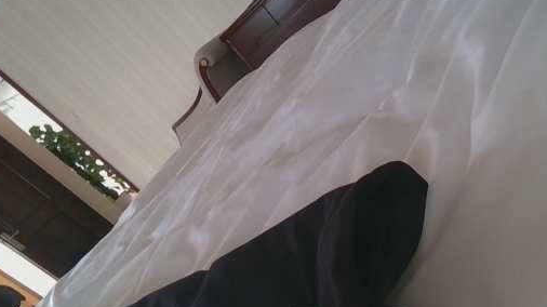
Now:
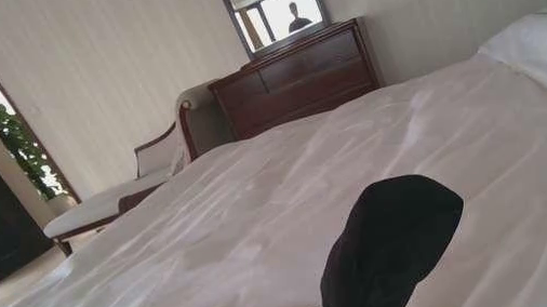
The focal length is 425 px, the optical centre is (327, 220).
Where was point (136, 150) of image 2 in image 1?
[174, 127]
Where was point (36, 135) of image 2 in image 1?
[84, 142]
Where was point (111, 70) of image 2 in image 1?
[128, 56]
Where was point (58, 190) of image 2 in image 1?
[120, 190]
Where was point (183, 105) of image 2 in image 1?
[201, 64]
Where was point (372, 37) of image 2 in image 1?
out of view
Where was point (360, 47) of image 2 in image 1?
out of view
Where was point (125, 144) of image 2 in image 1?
[162, 124]
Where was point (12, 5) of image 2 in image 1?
[22, 23]
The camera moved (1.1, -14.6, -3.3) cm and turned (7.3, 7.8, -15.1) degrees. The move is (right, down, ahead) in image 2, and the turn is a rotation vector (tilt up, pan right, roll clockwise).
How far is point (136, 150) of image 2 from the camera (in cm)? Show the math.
In image 1: (174, 127)
Lens distortion: small
Corrected for the turn = (174, 127) rotated by (-7.3, -7.8, 15.1) degrees = (135, 133)
Shift in y = 133 - 150 = -17 px
Pixels from centre = 133 - 220 = -87 px
Depth = (focal length * move down - pixels from centre * move ahead) / shift = (425 * (-14.6) - (-87) * (-3.3)) / (-17) = (-6205 - 287.1) / (-17) = -6492.1 / (-17) = 381.9 cm
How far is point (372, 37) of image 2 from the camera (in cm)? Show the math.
In image 1: out of view, so can't triangulate
Depth ≈ 321.1 cm
